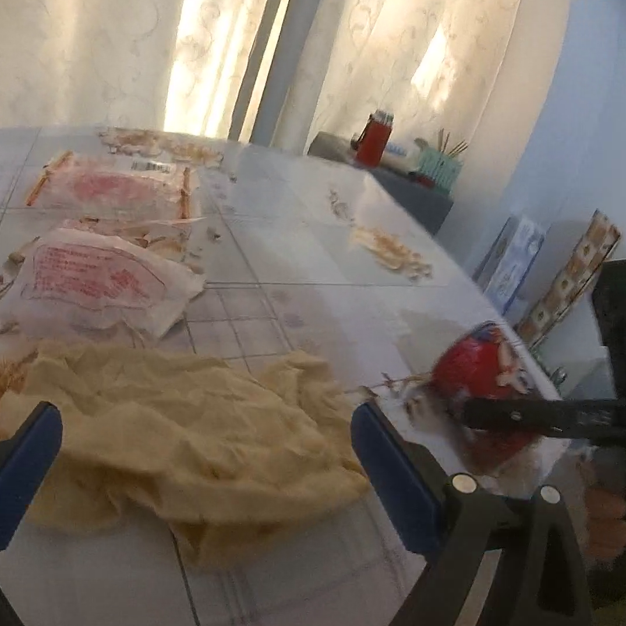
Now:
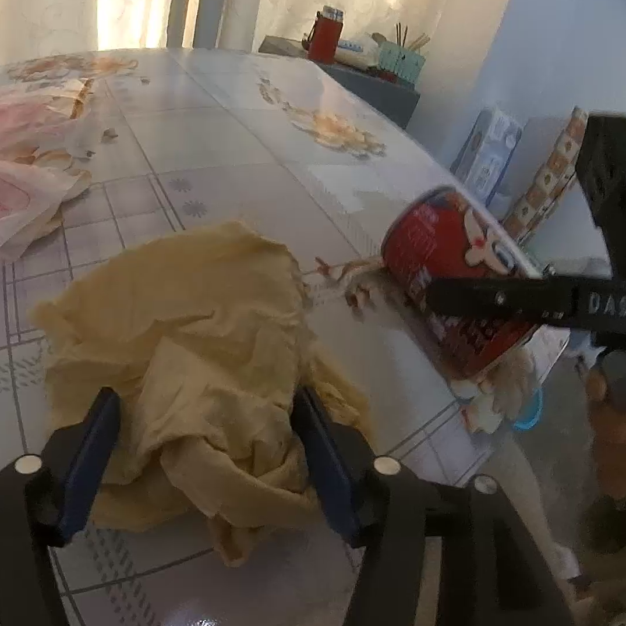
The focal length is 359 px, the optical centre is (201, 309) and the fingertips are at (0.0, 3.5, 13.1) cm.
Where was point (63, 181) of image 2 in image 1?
[192, 280]
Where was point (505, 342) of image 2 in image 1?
[518, 446]
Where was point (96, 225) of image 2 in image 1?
[215, 323]
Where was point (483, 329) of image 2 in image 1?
[503, 436]
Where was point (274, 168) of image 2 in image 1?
[349, 289]
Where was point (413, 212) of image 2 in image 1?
[462, 342]
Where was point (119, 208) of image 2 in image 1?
[233, 311]
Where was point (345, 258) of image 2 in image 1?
[404, 374]
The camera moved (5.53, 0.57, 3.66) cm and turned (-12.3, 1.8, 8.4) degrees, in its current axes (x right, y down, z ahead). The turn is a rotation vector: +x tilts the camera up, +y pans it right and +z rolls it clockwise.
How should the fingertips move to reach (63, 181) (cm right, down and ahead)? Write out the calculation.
Match in image 1: (192, 280)
Lens distortion: too large to triangulate
Depth by eye ≈ 17.0 cm
Right of the camera ≈ -7.3 cm
Down from the camera ≈ -6.7 cm
Offset = (right, down, depth) - fingertips = (-7.3, -6.7, 17.0) - (0.0, 3.5, 13.1) = (-7.3, -10.2, 3.9) cm
Between the fingers? no
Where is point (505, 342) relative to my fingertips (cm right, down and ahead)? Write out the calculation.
Match in image 1: (518, 446)
Lens distortion: too large to triangulate
Depth by eye ≈ 11.3 cm
Right of the camera ≈ 13.1 cm
Down from the camera ≈ 1.4 cm
Offset = (right, down, depth) - fingertips = (13.1, 1.4, 11.3) - (0.0, 3.5, 13.1) = (13.1, -2.1, -1.8) cm
Between the fingers? no
